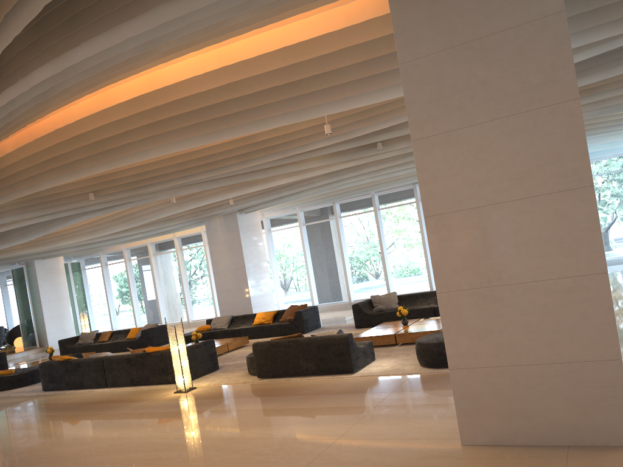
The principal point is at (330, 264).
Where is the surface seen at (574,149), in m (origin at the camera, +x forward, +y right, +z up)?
(3.85, 1.74, 0.82)

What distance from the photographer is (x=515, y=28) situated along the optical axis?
3954mm

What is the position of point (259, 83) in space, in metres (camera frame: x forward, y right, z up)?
(6.29, -0.82, 2.11)

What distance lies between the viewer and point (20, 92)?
15.1 ft

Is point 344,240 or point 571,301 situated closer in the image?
point 571,301

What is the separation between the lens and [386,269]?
16.9 m

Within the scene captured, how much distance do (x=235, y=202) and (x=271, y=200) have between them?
42.6 inches

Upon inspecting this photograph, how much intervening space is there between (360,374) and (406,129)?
13.3 feet

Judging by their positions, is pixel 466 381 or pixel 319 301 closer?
pixel 466 381

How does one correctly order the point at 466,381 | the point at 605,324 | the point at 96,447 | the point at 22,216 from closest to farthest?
the point at 605,324 < the point at 466,381 < the point at 96,447 < the point at 22,216

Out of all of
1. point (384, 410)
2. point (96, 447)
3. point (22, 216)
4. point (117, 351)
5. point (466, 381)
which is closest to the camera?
point (466, 381)

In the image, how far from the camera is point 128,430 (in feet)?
21.7

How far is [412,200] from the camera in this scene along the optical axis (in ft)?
54.6

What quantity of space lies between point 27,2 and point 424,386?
5.27 m

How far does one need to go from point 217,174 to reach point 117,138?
2.46 m

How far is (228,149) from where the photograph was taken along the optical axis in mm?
8948

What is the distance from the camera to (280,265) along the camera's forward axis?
1889 centimetres

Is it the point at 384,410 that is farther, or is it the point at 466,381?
the point at 384,410

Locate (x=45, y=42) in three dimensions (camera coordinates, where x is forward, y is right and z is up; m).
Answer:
(4.23, -2.24, 1.74)

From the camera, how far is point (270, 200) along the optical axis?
50.0 feet

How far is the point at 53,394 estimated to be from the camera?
33.5 ft

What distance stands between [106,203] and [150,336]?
210 inches

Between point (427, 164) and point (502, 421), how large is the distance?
2113 millimetres
